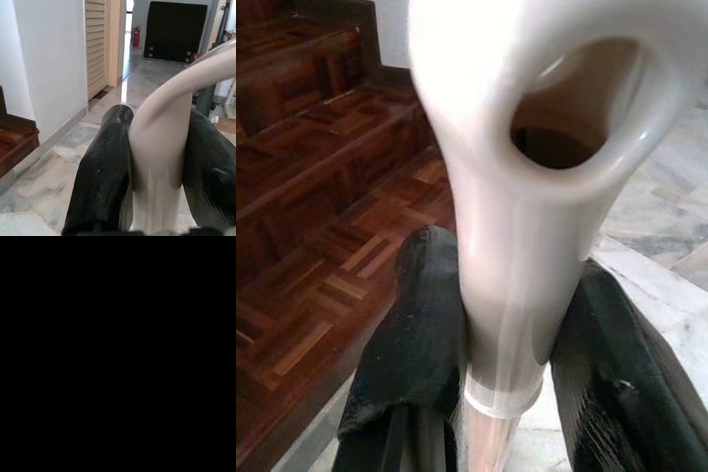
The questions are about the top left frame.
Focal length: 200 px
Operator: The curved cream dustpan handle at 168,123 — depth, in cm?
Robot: 6.0cm.
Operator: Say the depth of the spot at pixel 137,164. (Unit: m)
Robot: 0.067m.
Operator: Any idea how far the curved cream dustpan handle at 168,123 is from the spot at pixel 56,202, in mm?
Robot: 1008mm.
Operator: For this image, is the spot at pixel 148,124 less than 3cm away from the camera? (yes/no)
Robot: No.
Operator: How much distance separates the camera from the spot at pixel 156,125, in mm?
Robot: 61mm.
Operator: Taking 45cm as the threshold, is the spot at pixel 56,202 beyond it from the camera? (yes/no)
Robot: Yes.
